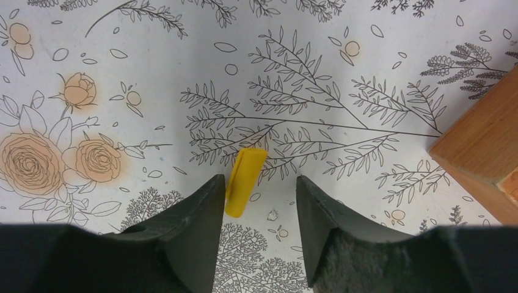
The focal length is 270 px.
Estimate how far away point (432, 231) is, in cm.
3.6
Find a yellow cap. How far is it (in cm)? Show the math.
Location: (244, 181)
Edges: (230, 176), (254, 185)
Apparent span = √((254 − 230)² + (185 − 176)²) = 26 px
True span ≈ 1.4 cm
Distance = focal length × true span ÷ apparent span = 270 × 1.4 ÷ 26 = 14.5 cm
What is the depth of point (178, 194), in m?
0.157
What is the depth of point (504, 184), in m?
0.101
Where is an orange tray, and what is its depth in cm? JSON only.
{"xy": [486, 143], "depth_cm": 11.7}
